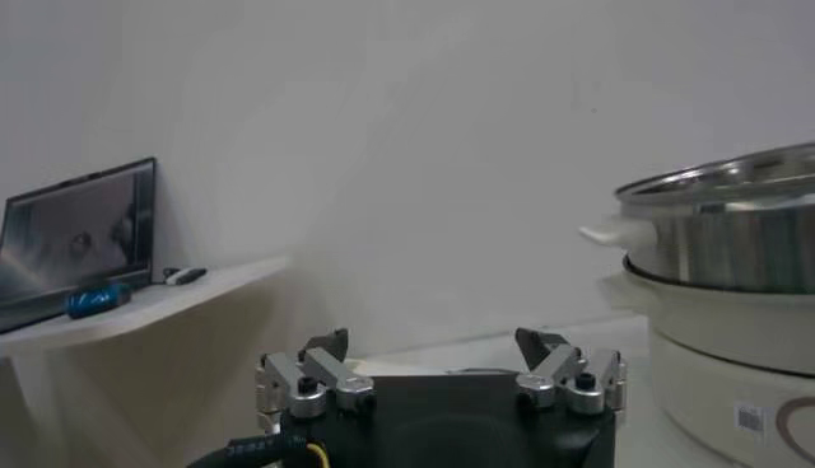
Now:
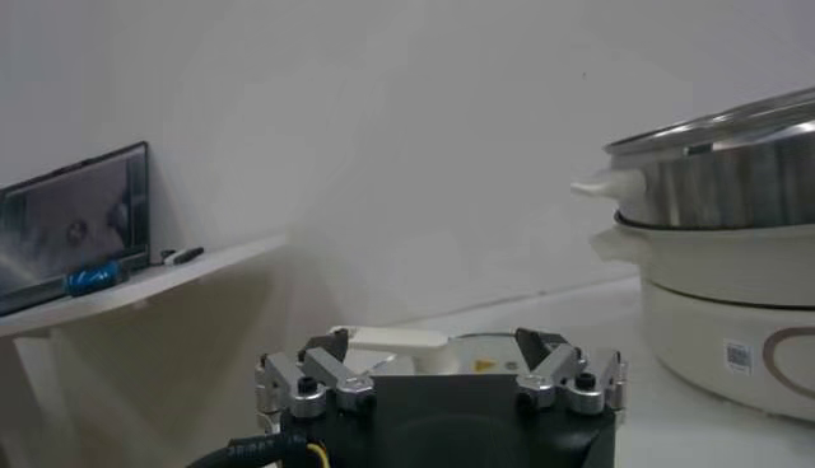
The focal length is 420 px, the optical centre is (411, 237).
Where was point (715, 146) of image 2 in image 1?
[728, 207]
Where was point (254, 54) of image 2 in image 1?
[266, 76]
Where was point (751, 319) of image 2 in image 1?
[764, 384]
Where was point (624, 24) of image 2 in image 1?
[635, 64]
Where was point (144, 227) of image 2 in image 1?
[148, 243]
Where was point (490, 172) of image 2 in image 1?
[497, 203]
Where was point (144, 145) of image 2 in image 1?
[152, 161]
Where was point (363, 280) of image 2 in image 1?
[365, 305]
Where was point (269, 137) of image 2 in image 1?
[277, 159]
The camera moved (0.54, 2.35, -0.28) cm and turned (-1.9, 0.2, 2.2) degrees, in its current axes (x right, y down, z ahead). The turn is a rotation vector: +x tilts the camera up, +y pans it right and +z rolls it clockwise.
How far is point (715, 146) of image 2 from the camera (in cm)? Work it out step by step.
Same point in image 1: (728, 207)
Lens distortion: small
With the camera's turn undone = (728, 207) rotated by (1.9, -0.2, -2.2) degrees = (725, 181)
Parallax in y = 181 - 146 = 35 px
Pixels from centre = 181 - 237 = -56 px
Depth = (focal length * move down - pixels from centre * move ahead) / parallax = (420 * 2.35 - (-56) * (-0.28)) / 35 = (987 - 15.68) / 35 = 971.32 / 35 = 27.8 cm
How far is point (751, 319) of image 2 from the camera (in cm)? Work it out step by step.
Same point in image 1: (764, 384)
Lens distortion: small
With the camera's turn undone = (764, 384) rotated by (1.9, -0.2, -2.2) degrees = (763, 355)
Parallax in y = 355 - 319 = 36 px
Pixels from centre = 355 - 237 = 118 px
Depth = (focal length * move down - pixels from centre * move ahead) / parallax = (420 * 2.35 - 118 * (-0.28)) / 36 = (987 - (-33.04)) / 36 = 1020.04 / 36 = 28.3 cm
